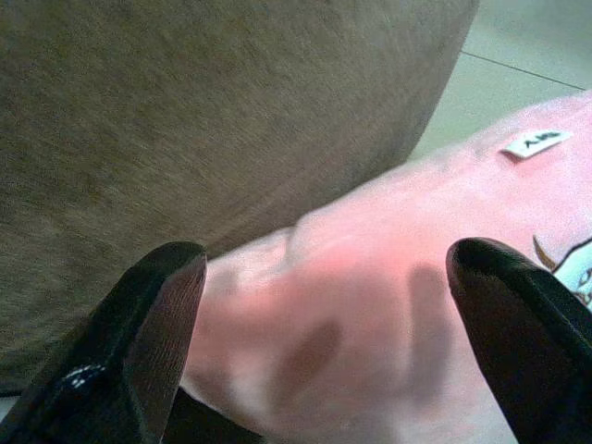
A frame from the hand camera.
Question: Distance of the spot at (115, 126) relative to the spot at (567, 276)?
A: 18.6 centimetres B: 11.9 centimetres
Answer: A: 18.6 centimetres

Question: Can you tell how far the spot at (443, 230) is from the camera?
A: 15.8 centimetres B: 30.4 centimetres
Answer: A: 15.8 centimetres

Question: Judging by depth only, is the spot at (315, 64) nearer to the viewer than the spot at (115, 126)?
A: Yes B: No
Answer: B: No

Question: Distance of the spot at (302, 223) from the lens?
A: 8.7 centimetres B: 4.3 centimetres C: 17.7 centimetres
Answer: C: 17.7 centimetres

